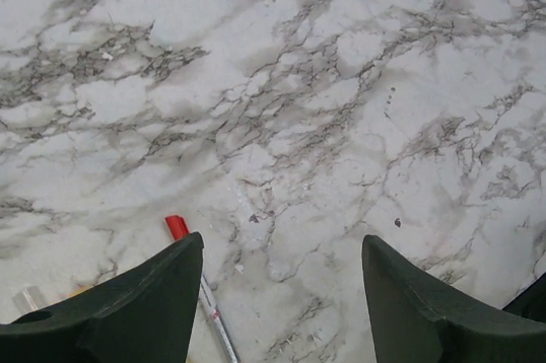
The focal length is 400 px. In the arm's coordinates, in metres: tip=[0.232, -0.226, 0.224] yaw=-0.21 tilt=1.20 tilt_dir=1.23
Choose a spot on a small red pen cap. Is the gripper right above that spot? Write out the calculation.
Small red pen cap: at (177, 224)
Spot straight below the gripper: (212, 285)
Error right in the picture ≈ -0.034 m
Error up in the picture ≈ 0.048 m
Picture right, in the arm's axes = (cos(yaw), sin(yaw)) = (cos(-0.21), sin(-0.21)) = (0.978, -0.208)
Picture up, in the arm's axes = (-sin(yaw), cos(yaw)) = (0.208, 0.978)
Move = error right × picture right + error up × picture up = -0.034 × (0.978, -0.208) + 0.048 × (0.208, 0.978) = (-0.023, 0.054) m
New position = tip + move = (0.232, -0.226) + (-0.023, 0.054) = (0.209, -0.172) m
Length of the move = √((-0.023)² + 0.054²) = 0.059 m
Lined up (within 0.02 m)? 0.059 ≥ 0.02, so no
